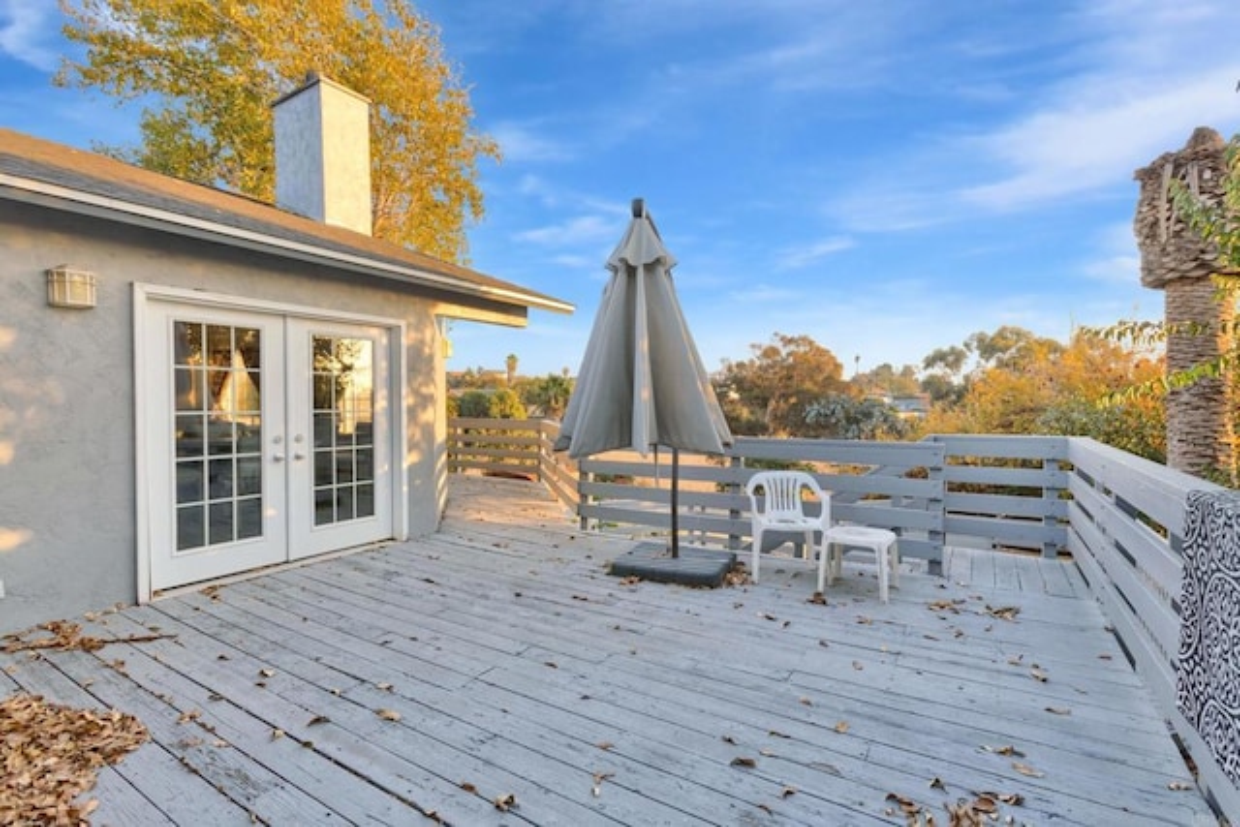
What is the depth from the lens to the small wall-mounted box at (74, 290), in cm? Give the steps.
Edge pixels: (45, 287), (97, 287)
Actual size across the line of sight ≈ 31.0 cm
Size in the image = 97 - 45 = 52 px
Focal length ≈ 590 px
Depth = focal length · actual size / size in the image = 590 · 31.0 / 52 = 351.7 cm
